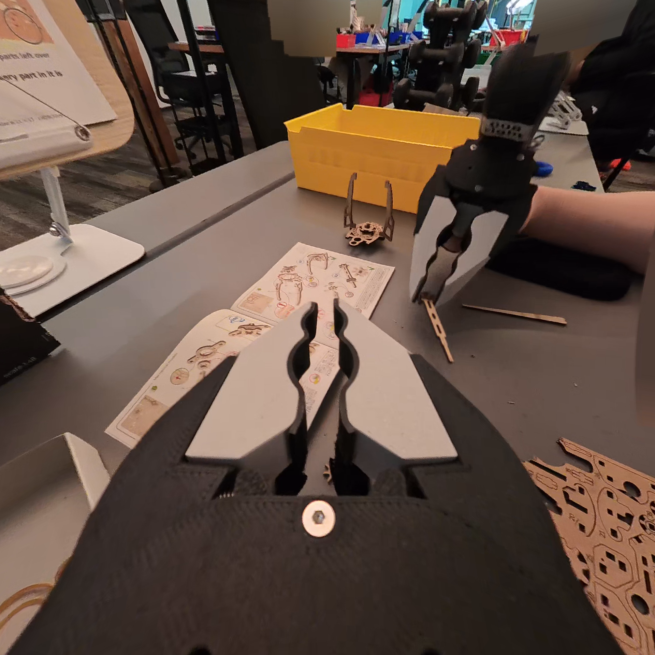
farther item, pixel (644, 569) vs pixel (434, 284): pixel (434, 284)
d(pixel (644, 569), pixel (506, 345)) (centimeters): 16.6
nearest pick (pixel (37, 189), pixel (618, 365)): pixel (618, 365)
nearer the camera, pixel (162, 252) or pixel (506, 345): pixel (506, 345)
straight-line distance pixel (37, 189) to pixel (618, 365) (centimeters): 349.8
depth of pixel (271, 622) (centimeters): 3.9
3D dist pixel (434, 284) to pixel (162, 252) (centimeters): 36.2
